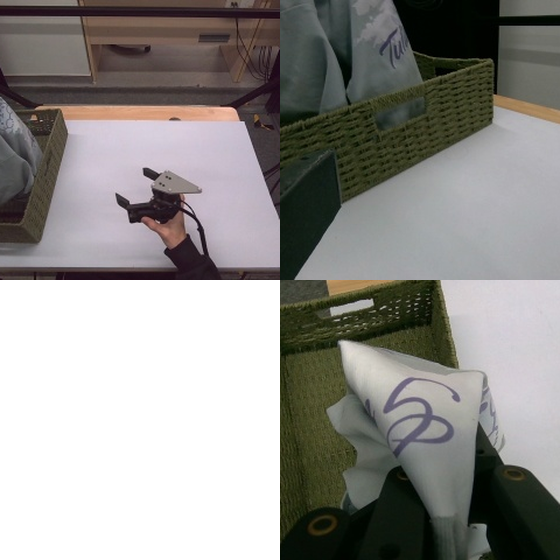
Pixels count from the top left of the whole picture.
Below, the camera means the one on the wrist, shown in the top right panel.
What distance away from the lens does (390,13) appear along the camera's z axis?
1.090 feet

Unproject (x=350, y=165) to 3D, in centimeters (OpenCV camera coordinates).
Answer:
(-8.7, 3.2, 32.9)

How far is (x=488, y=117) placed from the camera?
0.459 meters

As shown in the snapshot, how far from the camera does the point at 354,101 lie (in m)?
0.315

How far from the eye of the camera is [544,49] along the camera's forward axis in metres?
1.445

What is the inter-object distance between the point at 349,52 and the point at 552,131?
1.120 feet

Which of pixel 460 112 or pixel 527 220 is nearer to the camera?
pixel 527 220

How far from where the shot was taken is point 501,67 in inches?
67.61

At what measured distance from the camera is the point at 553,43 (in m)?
1.391

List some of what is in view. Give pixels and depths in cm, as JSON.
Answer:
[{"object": "basket", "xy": [442, 110], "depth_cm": 39.1}, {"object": "garment", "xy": [326, 53], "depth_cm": 29.6}]

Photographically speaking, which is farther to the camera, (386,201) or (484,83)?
(484,83)

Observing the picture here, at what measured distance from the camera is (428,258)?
247 millimetres

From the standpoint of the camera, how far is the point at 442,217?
0.954ft

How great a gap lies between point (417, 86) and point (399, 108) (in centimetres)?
3.9

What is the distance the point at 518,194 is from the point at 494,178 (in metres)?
0.041

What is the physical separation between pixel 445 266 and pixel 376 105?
20.0cm

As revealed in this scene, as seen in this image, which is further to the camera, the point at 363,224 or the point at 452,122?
the point at 452,122

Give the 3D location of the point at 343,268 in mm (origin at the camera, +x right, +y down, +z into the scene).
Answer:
(-74, 126, 253)
